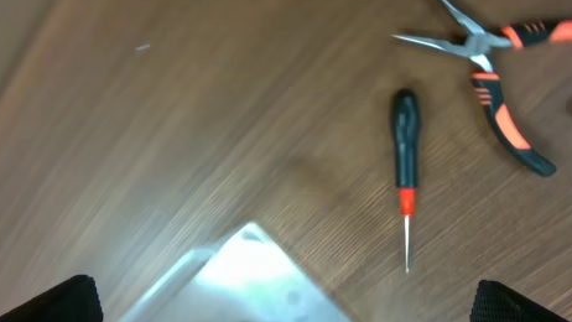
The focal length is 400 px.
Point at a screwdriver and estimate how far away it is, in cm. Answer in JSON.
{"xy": [405, 113], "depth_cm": 30.3}
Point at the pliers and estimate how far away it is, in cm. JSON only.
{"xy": [556, 31], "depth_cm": 27.4}
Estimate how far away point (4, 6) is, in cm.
40.8
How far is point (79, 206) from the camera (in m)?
0.420
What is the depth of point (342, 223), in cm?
34.7
